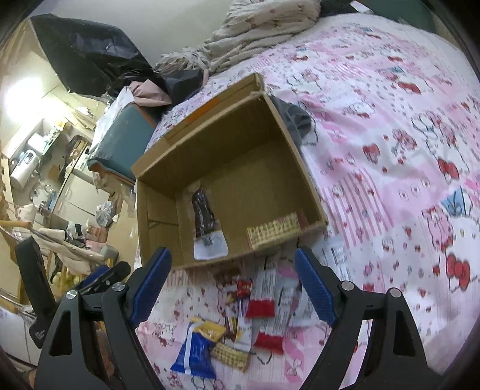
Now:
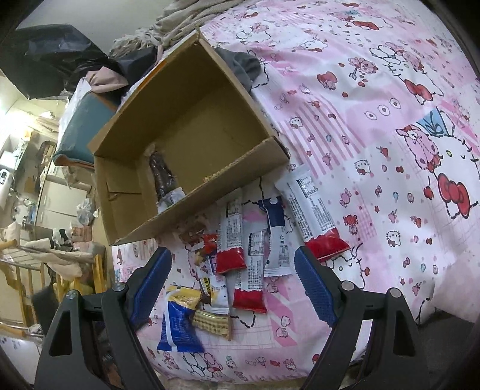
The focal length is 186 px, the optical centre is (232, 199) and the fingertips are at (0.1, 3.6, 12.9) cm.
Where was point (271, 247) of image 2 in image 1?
[299, 303]
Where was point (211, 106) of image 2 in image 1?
[261, 158]
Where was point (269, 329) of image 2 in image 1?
[282, 367]
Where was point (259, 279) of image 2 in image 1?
[283, 327]
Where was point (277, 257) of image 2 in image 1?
[303, 311]
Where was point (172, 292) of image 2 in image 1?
[198, 324]
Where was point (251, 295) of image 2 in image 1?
[273, 338]
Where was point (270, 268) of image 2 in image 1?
[294, 320]
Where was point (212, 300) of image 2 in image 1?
[236, 338]
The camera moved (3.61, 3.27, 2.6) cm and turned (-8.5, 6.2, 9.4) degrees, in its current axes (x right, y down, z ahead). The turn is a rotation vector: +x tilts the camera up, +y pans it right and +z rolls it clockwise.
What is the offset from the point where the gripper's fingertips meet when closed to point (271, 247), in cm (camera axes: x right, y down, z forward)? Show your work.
Match in image 1: (299, 303)
Lens distortion: too large to triangulate
Depth by eye ≈ 18.5 cm
Right of the camera ≈ 4.0 cm
Down from the camera ≈ 5.0 cm
Offset = (right, down, depth) - fingertips = (4.0, 5.0, 18.5) - (0.1, 3.6, 12.9) = (3.9, 1.4, 5.6) cm
If I closed now, would that point be between the fingertips? no
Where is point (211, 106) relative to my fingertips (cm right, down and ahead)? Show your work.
Match in image 1: (261, 158)
Lens distortion: too large to triangulate
Depth by eye ≈ 27.6 cm
Right of the camera ≈ -3.5 cm
Down from the camera ≈ -15.4 cm
Offset = (right, down, depth) - fingertips = (-3.5, -15.4, 27.6) - (0.1, 3.6, 12.9) = (-3.6, -19.0, 14.7) cm
If I closed now, would that point be between the fingertips? no
